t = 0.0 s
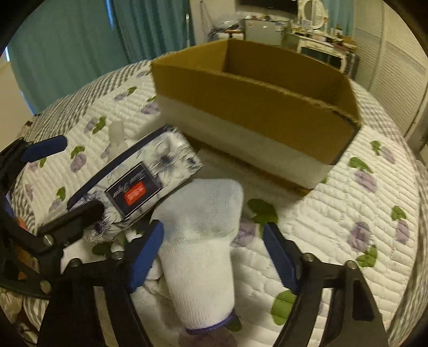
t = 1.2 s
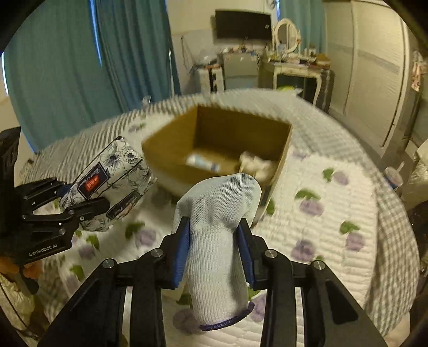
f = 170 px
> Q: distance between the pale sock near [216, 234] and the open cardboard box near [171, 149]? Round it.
0.26 m
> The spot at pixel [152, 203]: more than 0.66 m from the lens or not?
No
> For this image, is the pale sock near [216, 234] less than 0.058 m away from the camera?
No
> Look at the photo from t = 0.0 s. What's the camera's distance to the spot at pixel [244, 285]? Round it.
0.12 m
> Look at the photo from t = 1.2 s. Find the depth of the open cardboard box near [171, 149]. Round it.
0.33 m
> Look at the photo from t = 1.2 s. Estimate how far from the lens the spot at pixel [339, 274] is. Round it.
0.17 m
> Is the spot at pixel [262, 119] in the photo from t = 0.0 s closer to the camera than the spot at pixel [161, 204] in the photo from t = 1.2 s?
Yes
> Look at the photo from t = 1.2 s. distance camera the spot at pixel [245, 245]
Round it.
0.08 m
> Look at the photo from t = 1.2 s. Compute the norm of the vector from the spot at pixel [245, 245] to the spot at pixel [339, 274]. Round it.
0.23 m
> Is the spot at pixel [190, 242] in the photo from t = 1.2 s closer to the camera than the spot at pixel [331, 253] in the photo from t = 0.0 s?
Yes
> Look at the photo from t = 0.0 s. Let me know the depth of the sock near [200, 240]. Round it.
0.10 m
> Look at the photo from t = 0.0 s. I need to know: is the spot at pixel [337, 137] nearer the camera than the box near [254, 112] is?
Yes
